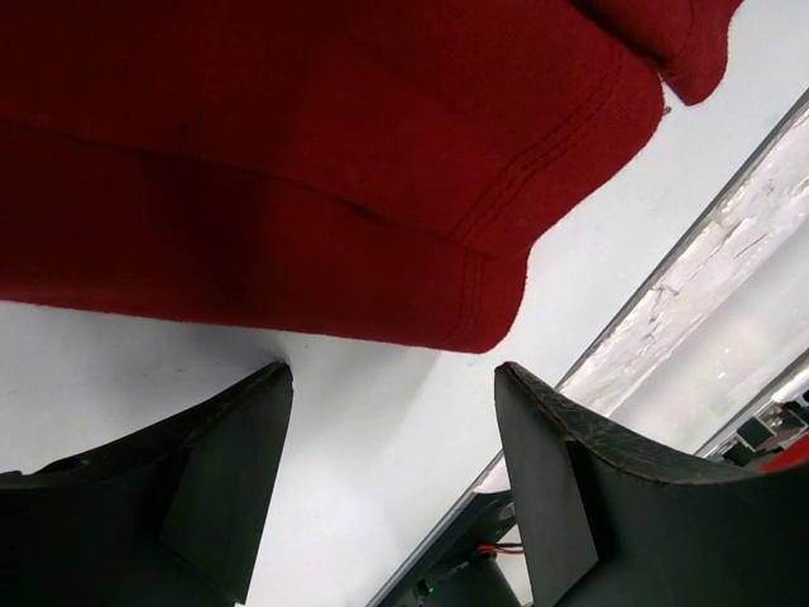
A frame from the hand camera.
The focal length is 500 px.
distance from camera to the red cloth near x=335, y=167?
3.9 inches.

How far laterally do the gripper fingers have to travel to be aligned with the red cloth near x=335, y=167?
0.3 inches left.

